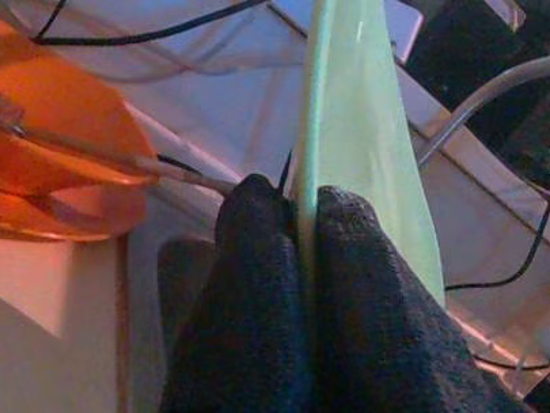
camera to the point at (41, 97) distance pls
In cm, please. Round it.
39 cm.
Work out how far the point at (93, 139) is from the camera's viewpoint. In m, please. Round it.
0.39 m.
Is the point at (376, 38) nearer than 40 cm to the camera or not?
Yes.
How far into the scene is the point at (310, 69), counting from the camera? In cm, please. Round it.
9 cm.
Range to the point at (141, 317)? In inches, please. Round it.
13 in.
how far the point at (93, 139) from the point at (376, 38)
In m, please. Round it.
0.27 m.
